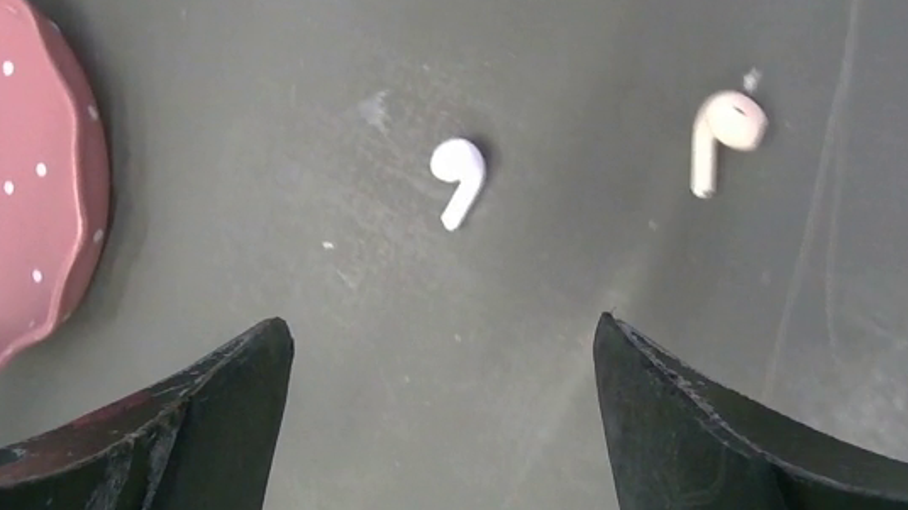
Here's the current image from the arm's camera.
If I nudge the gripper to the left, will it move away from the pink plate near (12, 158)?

no

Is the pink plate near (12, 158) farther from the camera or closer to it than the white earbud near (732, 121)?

farther

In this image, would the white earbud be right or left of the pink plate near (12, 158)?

right

